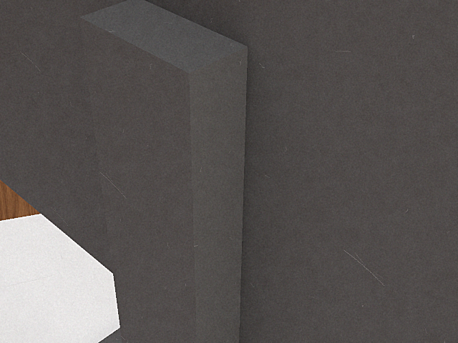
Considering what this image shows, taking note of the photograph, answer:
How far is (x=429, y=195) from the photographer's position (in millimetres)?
190

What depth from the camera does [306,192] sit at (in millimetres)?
227

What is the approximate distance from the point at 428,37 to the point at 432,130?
25mm

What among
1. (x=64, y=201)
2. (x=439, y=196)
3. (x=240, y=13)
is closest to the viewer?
(x=439, y=196)

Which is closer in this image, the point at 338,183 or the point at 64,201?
the point at 338,183

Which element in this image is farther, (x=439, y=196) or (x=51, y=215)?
(x=51, y=215)

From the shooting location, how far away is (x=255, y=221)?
255 mm

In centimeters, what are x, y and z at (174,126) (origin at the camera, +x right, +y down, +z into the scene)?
(-1.7, -1.4, 21.8)

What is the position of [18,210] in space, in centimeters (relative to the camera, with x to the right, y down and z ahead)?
(-53.9, 10.0, 174.9)

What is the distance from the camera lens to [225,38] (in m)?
0.219

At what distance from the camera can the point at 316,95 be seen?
0.204 meters

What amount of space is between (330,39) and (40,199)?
260mm

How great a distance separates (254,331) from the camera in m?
0.291

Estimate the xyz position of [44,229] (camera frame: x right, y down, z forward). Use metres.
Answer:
(-0.153, 0.048, 0.562)

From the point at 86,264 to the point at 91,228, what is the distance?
172mm

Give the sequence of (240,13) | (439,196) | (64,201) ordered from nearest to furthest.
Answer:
1. (439,196)
2. (240,13)
3. (64,201)

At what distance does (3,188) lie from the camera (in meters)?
1.821

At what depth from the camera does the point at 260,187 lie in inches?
9.60

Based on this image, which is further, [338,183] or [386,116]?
[338,183]

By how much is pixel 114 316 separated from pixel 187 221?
273 mm

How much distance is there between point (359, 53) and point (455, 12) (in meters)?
0.032

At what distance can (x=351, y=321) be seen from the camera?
24.0 centimetres

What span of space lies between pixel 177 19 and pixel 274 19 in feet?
0.136
